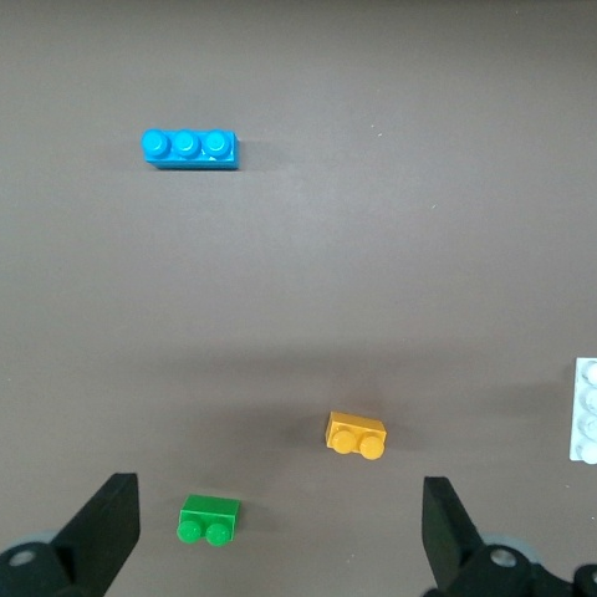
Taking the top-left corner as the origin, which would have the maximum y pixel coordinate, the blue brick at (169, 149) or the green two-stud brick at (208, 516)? the green two-stud brick
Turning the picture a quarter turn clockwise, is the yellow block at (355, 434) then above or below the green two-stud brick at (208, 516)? below
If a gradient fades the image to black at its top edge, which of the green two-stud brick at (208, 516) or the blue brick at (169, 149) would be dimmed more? the blue brick
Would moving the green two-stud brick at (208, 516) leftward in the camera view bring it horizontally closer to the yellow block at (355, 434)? no
